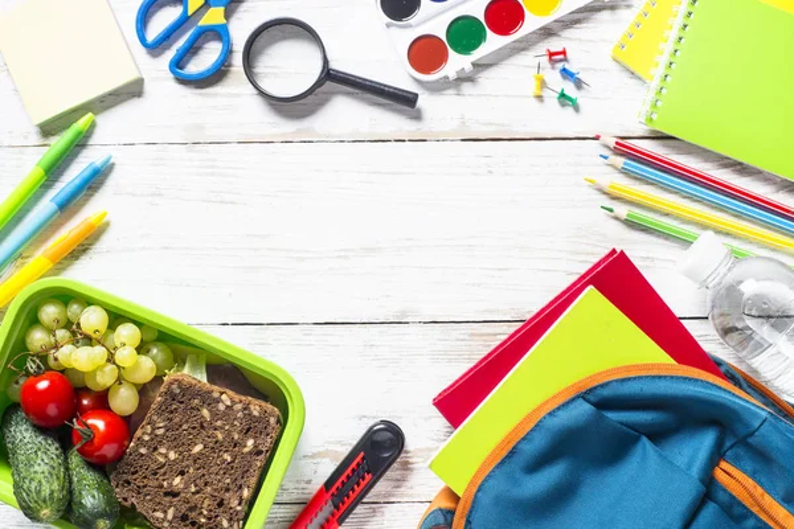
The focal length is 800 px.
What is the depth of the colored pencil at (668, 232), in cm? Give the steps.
Edge pixels: (600, 206), (752, 255)
Real span across the line of sight ≈ 14.8 cm
Apparent span = sqrt((752 - 600)^2 + (255 - 206)^2) = 160 px
Depth = focal length * real span / apparent span = 800 * 14.8 / 160 = 74.0 cm
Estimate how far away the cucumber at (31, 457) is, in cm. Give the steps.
Edge pixels: (19, 406), (41, 522)
Real span across the line of sight ≈ 9.2 cm
Apparent span = sqrt((41 - 19)^2 + (522 - 406)^2) = 118 px
Depth = focal length * real span / apparent span = 800 * 9.2 / 118 = 62.4 cm
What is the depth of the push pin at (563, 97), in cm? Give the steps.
Edge pixels: (547, 84), (577, 106)
Real span across the line of sight ≈ 3.5 cm
Apparent span = sqrt((577 - 547)^2 + (106 - 84)^2) = 37 px
Depth = focal length * real span / apparent span = 800 * 3.5 / 37 = 75.7 cm
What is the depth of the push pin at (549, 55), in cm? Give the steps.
Edge pixels: (534, 56), (567, 54)
Real span across the line of sight ≈ 3.1 cm
Apparent span = sqrt((567 - 534)^2 + (56 - 54)^2) = 33 px
Depth = focal length * real span / apparent span = 800 * 3.1 / 33 = 75.2 cm
